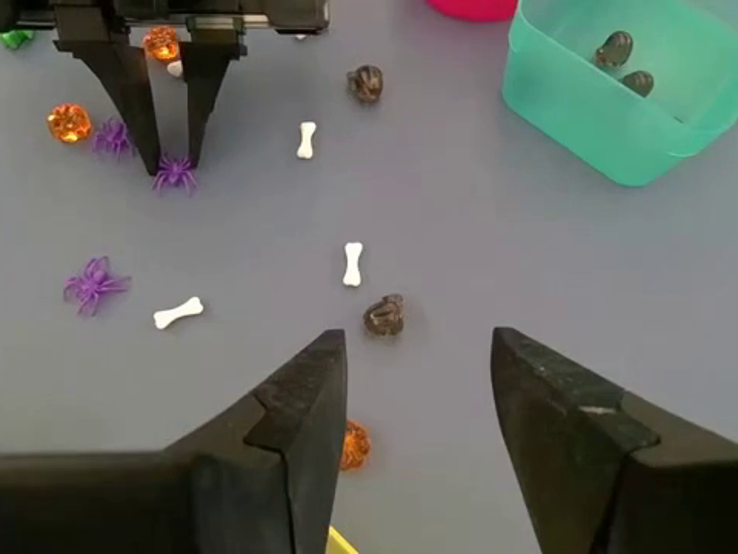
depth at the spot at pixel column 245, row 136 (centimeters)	30.6
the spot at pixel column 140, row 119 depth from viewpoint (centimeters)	27.2
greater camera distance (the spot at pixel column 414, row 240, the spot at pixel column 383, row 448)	spot at pixel column 414, row 240
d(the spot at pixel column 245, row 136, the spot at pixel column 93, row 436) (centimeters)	18.6
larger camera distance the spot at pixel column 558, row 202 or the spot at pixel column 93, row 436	spot at pixel column 558, row 202
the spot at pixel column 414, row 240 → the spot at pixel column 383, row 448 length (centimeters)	11.4
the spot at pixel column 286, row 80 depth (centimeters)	32.3
